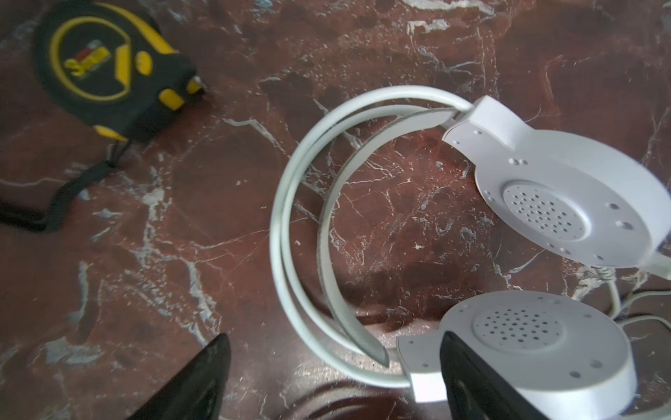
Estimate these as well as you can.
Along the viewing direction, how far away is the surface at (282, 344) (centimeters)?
about 18.2 centimeters
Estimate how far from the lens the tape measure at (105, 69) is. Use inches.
about 4.8 inches
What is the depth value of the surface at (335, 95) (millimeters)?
about 181 millimeters
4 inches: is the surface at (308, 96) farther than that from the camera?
yes
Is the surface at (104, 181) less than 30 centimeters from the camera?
yes
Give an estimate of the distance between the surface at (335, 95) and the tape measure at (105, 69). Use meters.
about 0.134 meters
